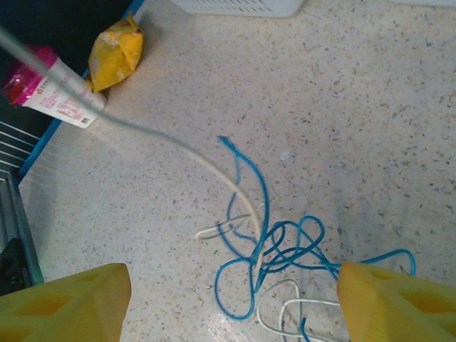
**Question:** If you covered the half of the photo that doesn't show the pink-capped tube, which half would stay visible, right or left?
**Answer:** left

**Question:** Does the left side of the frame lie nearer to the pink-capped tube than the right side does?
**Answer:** yes

